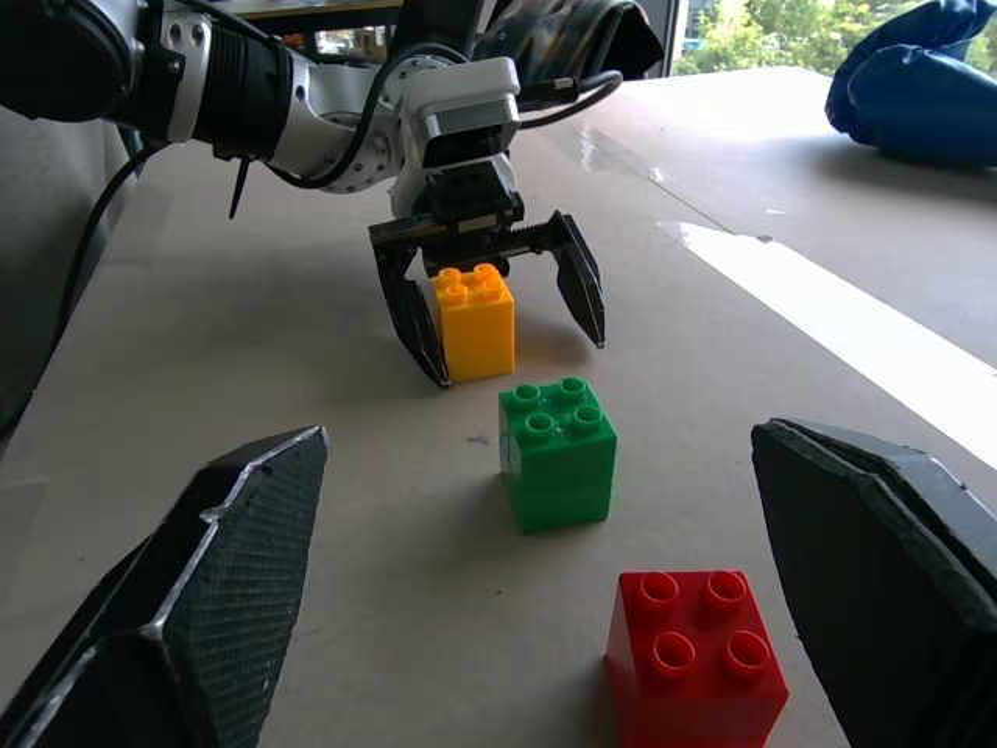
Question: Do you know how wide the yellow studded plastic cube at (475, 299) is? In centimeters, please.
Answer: 3.2 centimeters

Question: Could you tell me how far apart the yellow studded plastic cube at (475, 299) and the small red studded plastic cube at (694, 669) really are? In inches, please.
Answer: Roughly 6.6 inches in a straight line.

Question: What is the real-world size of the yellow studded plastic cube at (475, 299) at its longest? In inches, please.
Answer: 1.8 inches end to end.

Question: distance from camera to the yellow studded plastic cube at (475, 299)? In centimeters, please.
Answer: The camera is 25.9 centimeters from the yellow studded plastic cube at (475, 299).

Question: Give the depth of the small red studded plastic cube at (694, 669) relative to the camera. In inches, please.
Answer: I'd estimate 5.1 inches.

